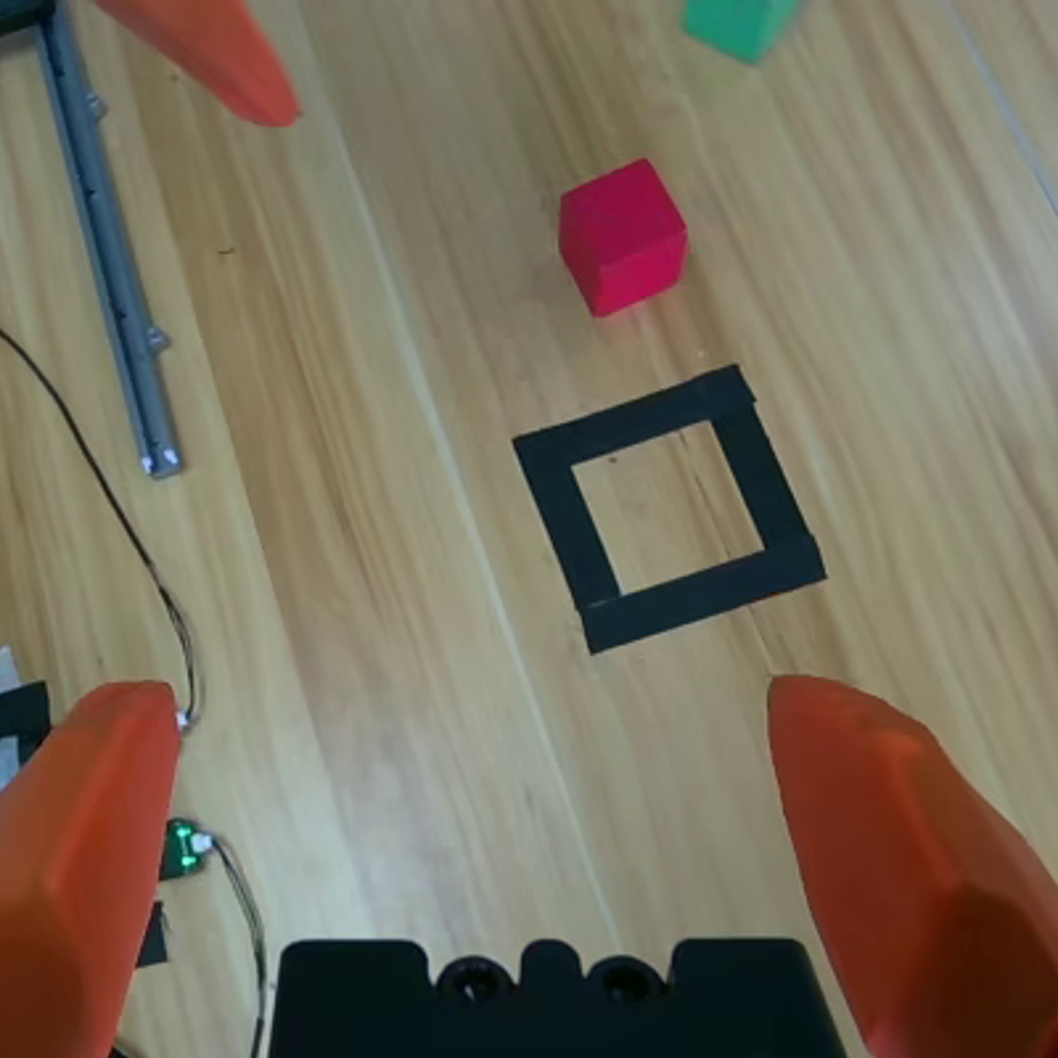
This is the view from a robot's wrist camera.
[request] Find the distance between the red cube and the camera. Give it in centimetres.
[reply] I'd estimate 42.3 centimetres.
[request] Let's figure out how wide the red cube is. Give it in centimetres.
[reply] I'd put it at 5.0 centimetres.
